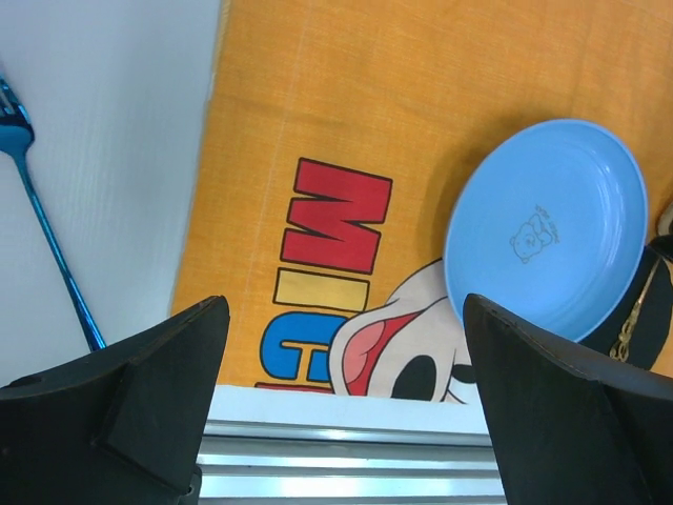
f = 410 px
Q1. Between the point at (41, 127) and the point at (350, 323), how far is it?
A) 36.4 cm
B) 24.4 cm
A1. B

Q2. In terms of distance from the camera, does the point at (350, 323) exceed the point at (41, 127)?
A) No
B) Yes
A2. B

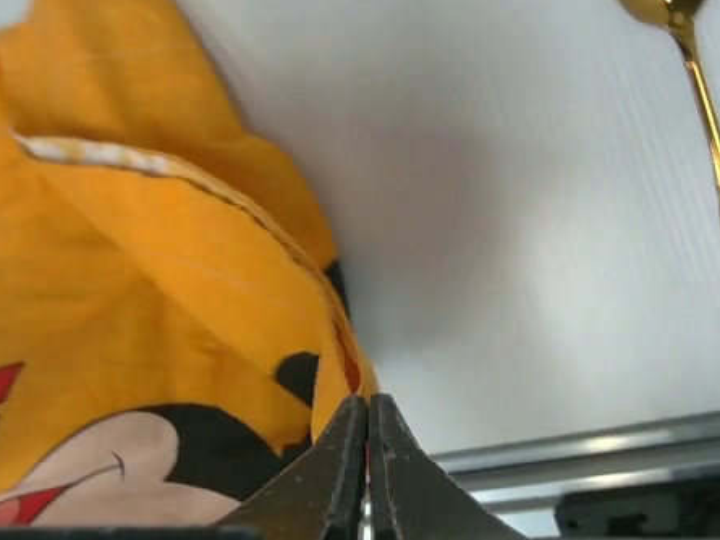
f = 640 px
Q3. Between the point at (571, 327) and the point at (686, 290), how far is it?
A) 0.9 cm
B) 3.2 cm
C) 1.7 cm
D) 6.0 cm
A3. D

